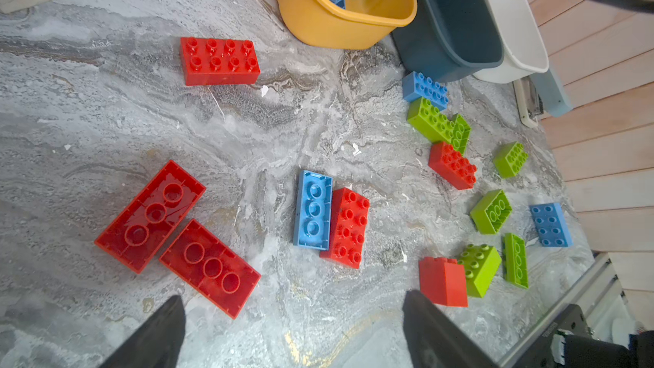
Is the studs-up red brick @ 219,61 farther from the right or left edge of the photo?
A) left
B) right
=> B
When the dark teal plastic tub @ 459,16 is dragged toward the photo's centre, which side of it leads, left or right?
A) right
B) left
=> B
